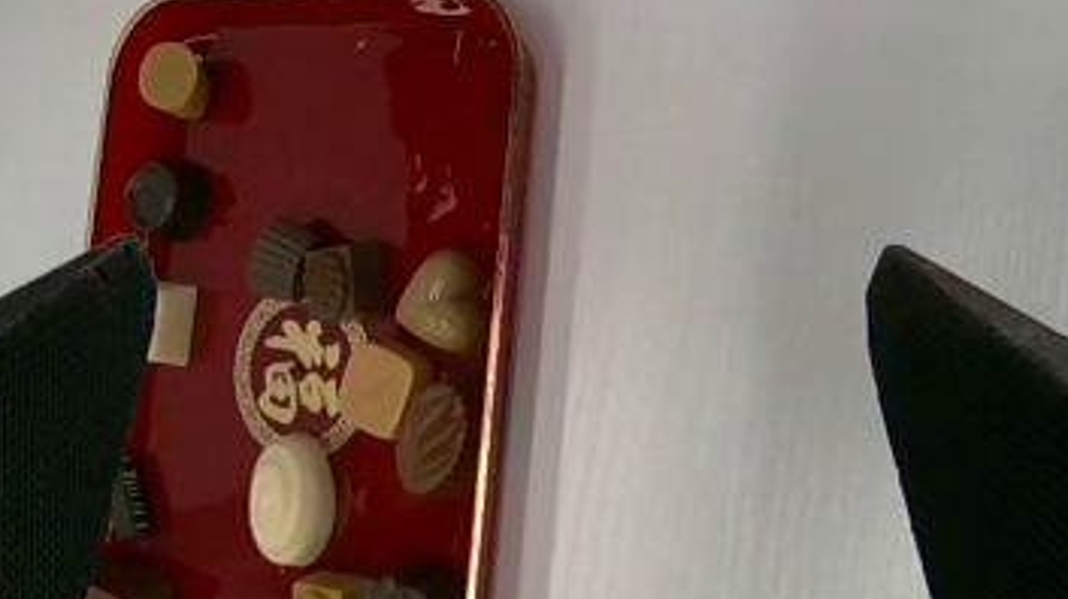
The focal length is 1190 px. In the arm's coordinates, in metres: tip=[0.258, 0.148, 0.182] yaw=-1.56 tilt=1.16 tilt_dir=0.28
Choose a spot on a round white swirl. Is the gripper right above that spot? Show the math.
Round white swirl: at (291, 494)
Going straight down, the gripper lands at: (865, 328)
Gap right in the picture ≈ -0.169 m
Gap up in the picture ≈ -0.048 m
Picture right, in the arm's axes = (cos(yaw), sin(yaw)) = (cos(-1.56), sin(-1.56)) = (0.011, -1.000)
Picture up, in the arm's axes = (-sin(yaw), cos(yaw)) = (1.000, 0.011)
Move = gap right × picture right + gap up × picture up = -0.169 × (0.011, -1.000) + (-0.048) × (1.000, 0.011) = (-0.050, 0.168) m
New position = tip + move = (0.258, 0.148) + (-0.050, 0.168) = (0.208, 0.316) m
Distance to move = √((-0.050)² + 0.168²) = 0.175 m
Lined up (within 0.02 m)? 0.175 ≥ 0.02, so no
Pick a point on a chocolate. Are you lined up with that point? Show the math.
Chocolate: at (170, 189)
Going straight down, the gripper lands at: (865, 328)
Gap right in the picture ≈ -0.222 m
Gap up in the picture ≈ 0.047 m
Picture right, in the arm's axes = (cos(yaw), sin(yaw)) = (cos(-1.56), sin(-1.56)) = (0.011, -1.000)
Picture up, in the arm's axes = (-sin(yaw), cos(yaw)) = (1.000, 0.011)
Move = gap right × picture right + gap up × picture up = -0.222 × (0.011, -1.000) + 0.047 × (1.000, 0.011) = (0.045, 0.223) m
New position = tip + move = (0.258, 0.148) + (0.045, 0.223) = (0.303, 0.371) m
Distance to move = √(0.045² + 0.223²) = 0.227 m
Lined up (within 0.02 m)? 0.227 ≥ 0.02, so no
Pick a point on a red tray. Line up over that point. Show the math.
Red tray: at (373, 107)
Going straight down, the gripper lands at: (865, 328)
Gap right in the picture ≈ -0.148 m
Gap up in the picture ≈ 0.070 m
Picture right, in the arm's axes = (cos(yaw), sin(yaw)) = (cos(-1.56), sin(-1.56)) = (0.011, -1.000)
Picture up, in the arm's axes = (-sin(yaw), cos(yaw)) = (1.000, 0.011)
Move = gap right × picture right + gap up × picture up = -0.148 × (0.011, -1.000) + 0.070 × (1.000, 0.011) = (0.068, 0.149) m
New position = tip + move = (0.258, 0.148) + (0.068, 0.149) = (0.326, 0.297) m
Distance to move = √(0.068² + 0.149²) = 0.164 m
Already lined up (within 0.02 m)? 0.164 ≥ 0.02, so no
